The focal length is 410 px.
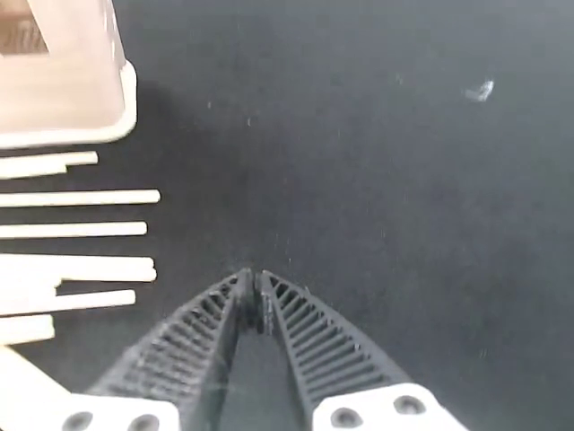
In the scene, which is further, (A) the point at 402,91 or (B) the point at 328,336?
(A) the point at 402,91

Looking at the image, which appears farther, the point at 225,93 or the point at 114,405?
the point at 225,93

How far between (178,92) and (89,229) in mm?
98

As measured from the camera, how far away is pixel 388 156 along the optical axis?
0.23 m

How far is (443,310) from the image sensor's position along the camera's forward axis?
193mm

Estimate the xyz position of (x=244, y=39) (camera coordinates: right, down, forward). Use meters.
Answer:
(-0.025, -0.115, 0.275)

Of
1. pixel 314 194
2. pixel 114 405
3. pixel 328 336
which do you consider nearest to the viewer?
pixel 114 405

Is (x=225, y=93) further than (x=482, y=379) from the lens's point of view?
Yes

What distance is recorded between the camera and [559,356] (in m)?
0.19

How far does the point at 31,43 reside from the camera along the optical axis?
194 millimetres

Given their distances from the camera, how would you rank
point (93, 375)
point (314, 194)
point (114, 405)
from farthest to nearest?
1. point (314, 194)
2. point (93, 375)
3. point (114, 405)

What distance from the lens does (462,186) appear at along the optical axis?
228mm

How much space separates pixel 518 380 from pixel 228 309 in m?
0.15

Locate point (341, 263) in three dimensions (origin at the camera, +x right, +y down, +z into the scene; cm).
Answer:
(2.9, 2.6, 20.0)

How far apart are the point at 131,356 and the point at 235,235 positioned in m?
0.11

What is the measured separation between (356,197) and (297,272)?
0.179 feet

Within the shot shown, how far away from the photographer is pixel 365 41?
11.08 inches

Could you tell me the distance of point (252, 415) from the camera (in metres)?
0.17

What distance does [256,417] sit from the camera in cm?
16.6

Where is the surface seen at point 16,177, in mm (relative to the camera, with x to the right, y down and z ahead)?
(-137, -17, 211)

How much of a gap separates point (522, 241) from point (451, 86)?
0.11m

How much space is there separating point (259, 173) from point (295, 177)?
2.0 centimetres

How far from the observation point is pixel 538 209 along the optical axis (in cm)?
22.6
